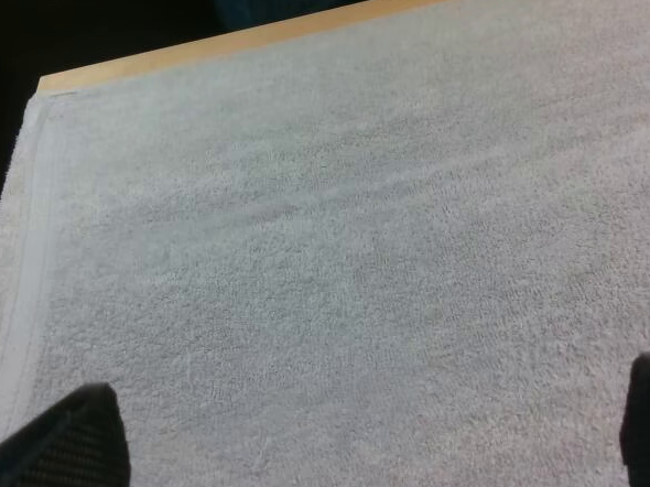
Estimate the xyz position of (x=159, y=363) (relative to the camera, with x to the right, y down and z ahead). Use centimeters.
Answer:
(-9.2, 6.7, 37.5)

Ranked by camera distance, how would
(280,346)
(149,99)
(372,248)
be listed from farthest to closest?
(149,99) → (372,248) → (280,346)

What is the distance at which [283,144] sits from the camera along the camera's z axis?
509mm

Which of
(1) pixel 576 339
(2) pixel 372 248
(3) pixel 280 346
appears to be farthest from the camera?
(2) pixel 372 248

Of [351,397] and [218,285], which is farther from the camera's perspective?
[218,285]

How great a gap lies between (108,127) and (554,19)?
0.39 m

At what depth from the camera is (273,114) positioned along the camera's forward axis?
54.5 cm

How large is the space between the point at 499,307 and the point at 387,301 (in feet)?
0.20

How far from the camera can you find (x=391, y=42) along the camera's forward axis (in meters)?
0.59

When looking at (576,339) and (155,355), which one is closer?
(576,339)

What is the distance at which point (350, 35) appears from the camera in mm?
616

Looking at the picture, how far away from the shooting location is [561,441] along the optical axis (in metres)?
0.29

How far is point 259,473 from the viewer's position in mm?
312

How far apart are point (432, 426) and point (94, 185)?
0.34 metres

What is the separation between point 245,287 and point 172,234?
0.08 metres

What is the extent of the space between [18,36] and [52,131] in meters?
0.57

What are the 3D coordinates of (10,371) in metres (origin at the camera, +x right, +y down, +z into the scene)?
(-0.184, 0.075, 0.396)

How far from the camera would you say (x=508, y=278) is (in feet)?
1.20

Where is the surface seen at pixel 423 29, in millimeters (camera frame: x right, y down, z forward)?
(86, -187, 594)

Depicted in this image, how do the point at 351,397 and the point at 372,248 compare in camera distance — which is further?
the point at 372,248

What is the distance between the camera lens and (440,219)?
0.41 meters

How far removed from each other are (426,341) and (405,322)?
0.057 ft

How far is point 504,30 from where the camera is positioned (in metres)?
0.56
